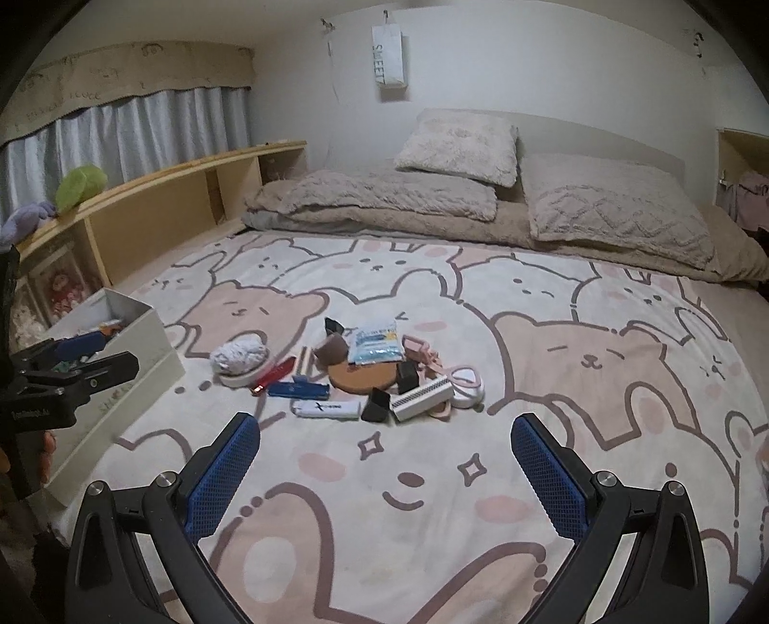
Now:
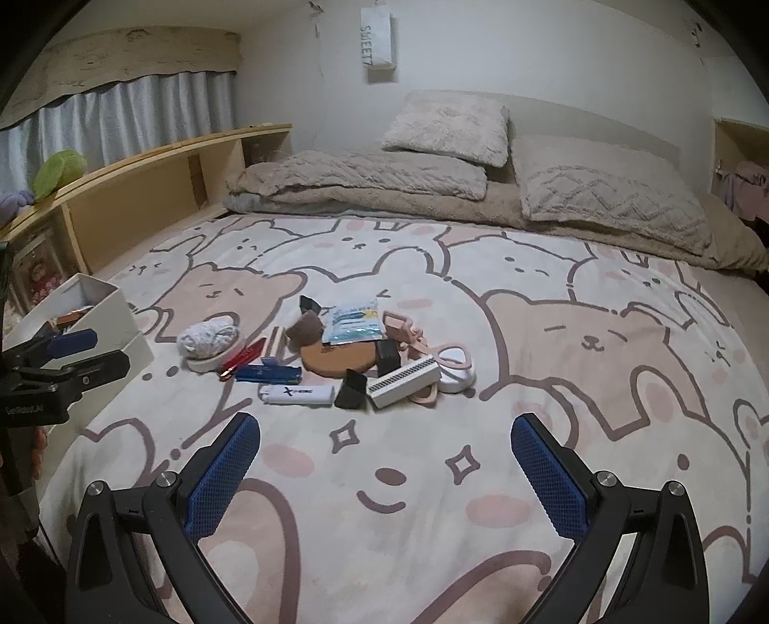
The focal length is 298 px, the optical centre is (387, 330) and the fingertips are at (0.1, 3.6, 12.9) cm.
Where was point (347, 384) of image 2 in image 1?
[372, 400]
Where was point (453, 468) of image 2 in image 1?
[464, 472]
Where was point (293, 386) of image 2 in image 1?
[323, 402]
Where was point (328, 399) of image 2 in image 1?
[355, 413]
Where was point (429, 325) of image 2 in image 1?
[444, 346]
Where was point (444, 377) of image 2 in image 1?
[457, 395]
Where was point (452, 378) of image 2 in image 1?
[464, 395]
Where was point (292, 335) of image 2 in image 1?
[320, 355]
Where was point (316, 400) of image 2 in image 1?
[345, 414]
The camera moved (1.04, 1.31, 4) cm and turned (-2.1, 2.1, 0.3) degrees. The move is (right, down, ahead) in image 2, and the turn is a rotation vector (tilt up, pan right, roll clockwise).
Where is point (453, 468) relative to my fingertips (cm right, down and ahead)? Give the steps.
Match in image 1: (464, 472)
Lens distortion: too large to triangulate
Depth by eye: about 20.8 cm
Right of the camera: about 5.1 cm
Down from the camera: about 10.6 cm
From the fingertips = (right, down, depth) - fingertips = (5.1, 10.6, 20.8) - (0.1, 3.6, 12.9) = (5.0, 7.0, 7.9) cm
Is that point where the fingertips would close? no
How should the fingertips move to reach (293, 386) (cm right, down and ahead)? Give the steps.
Match in image 1: (323, 402)
Lens distortion: too large to triangulate
Depth by eye: about 28.0 cm
Right of the camera: about -9.3 cm
Down from the camera: about 5.6 cm
From the fingertips = (right, down, depth) - fingertips = (-9.3, 5.6, 28.0) - (0.1, 3.6, 12.9) = (-9.4, 2.0, 15.1) cm
Is that point where the fingertips would close? no
